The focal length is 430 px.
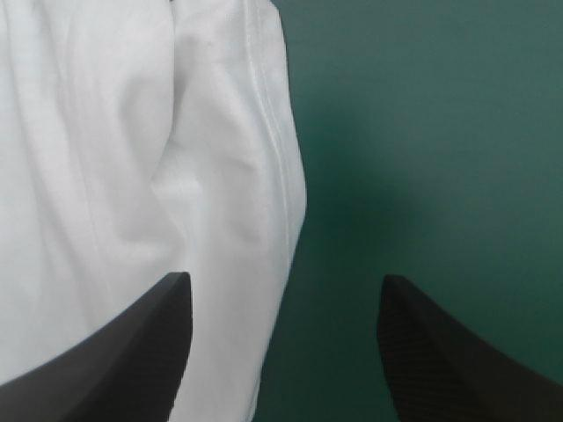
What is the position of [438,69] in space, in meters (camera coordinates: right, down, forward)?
(0.063, -0.048, 0.173)

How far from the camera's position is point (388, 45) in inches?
6.87

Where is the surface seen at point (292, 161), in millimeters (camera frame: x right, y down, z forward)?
(5, -12, 182)

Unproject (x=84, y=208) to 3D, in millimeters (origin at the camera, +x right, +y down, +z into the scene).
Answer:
(-84, 8, 189)

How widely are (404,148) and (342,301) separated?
0.235 feet

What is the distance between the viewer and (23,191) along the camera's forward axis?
197 millimetres

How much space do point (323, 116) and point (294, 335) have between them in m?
0.098

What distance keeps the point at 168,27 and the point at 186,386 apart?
0.507 ft

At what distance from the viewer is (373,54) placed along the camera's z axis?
0.576 feet

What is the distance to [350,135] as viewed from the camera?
0.594 feet

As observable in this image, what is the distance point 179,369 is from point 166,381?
0.010m

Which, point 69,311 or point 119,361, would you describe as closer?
point 119,361

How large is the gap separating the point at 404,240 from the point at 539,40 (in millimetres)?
93

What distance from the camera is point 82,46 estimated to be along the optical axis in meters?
0.182

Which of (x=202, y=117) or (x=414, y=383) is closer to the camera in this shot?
(x=414, y=383)

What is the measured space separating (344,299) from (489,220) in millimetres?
69

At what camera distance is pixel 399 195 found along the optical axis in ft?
0.598

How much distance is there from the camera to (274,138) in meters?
0.179

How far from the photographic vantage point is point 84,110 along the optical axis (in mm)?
182

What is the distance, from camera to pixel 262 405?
0.204 metres

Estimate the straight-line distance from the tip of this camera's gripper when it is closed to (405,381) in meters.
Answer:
0.037

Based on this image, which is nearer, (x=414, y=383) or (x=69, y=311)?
(x=414, y=383)

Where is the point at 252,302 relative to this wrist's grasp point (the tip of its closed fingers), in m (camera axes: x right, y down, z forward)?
(-0.013, 0.016, 0.063)

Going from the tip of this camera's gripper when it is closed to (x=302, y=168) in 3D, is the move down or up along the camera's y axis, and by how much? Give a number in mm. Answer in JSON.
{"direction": "up", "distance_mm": 41}

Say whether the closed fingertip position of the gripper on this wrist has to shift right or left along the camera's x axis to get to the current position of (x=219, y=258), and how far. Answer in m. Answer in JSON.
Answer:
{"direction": "left", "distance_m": 0.027}
